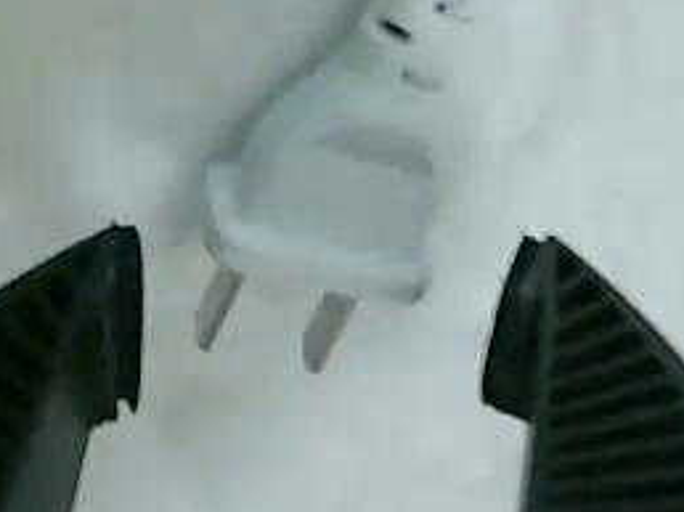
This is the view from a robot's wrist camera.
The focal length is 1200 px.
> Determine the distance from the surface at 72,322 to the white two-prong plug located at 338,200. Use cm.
Around 3.3 cm.
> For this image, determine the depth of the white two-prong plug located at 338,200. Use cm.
Around 13.1 cm.
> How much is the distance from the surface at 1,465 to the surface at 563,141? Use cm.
Around 6.7 cm.
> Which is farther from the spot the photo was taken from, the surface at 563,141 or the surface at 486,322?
The surface at 486,322.
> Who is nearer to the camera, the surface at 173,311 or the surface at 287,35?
The surface at 287,35.
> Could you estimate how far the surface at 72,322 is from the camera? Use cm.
Around 11.4 cm.
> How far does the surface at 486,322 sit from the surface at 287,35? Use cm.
Around 5.0 cm.
